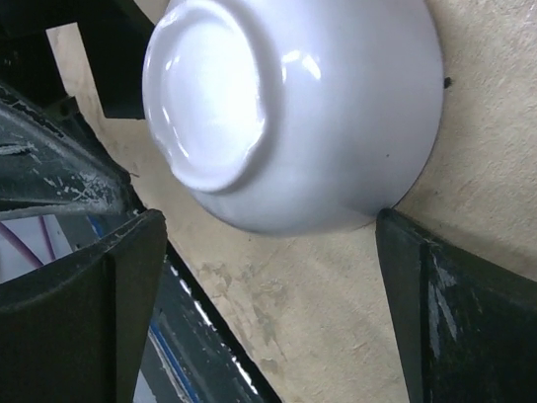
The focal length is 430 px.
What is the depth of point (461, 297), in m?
0.083
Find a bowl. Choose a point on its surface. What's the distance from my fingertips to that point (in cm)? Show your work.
Where the fingertips would meet: pixel (271, 216), depth ≈ 15.0 cm
Bowl: pixel (292, 69), depth ≈ 11.3 cm
Ahead = object depth - fingertip depth = 11.3 - 15.0 = -3.7 cm
Right of the fingertips ≈ 0.6 cm
Down from the fingertips ≈ -4.2 cm
Total distance = √(ahead² + right² + down²) = √((-3.7)² + 0.6² + (-4.2)²) = 5.6 cm
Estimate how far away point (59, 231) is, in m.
0.455
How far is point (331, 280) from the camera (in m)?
0.177
